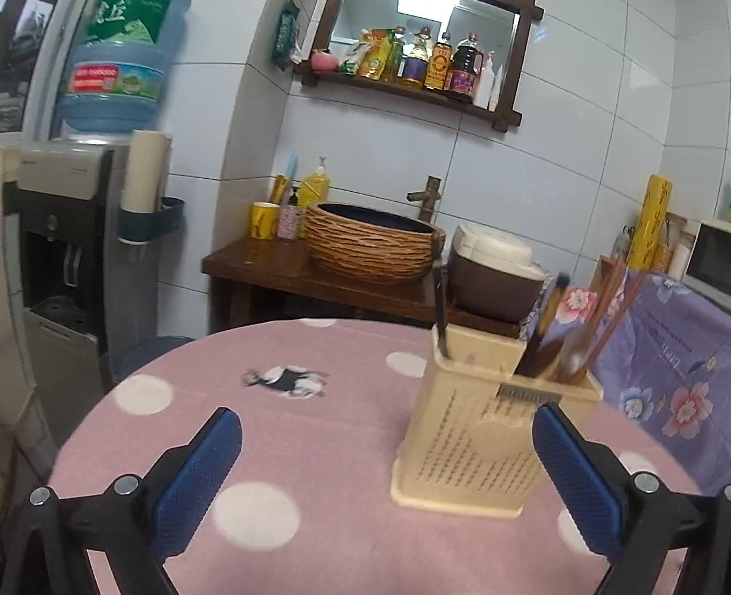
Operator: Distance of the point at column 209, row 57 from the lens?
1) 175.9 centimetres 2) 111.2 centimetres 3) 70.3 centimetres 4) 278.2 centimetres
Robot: 3) 70.3 centimetres
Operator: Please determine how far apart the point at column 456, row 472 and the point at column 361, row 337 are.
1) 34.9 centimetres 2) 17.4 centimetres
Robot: 1) 34.9 centimetres
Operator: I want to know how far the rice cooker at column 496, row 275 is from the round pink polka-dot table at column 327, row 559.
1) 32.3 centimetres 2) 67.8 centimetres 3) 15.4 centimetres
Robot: 2) 67.8 centimetres
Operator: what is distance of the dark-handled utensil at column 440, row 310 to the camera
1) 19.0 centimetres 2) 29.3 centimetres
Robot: 2) 29.3 centimetres
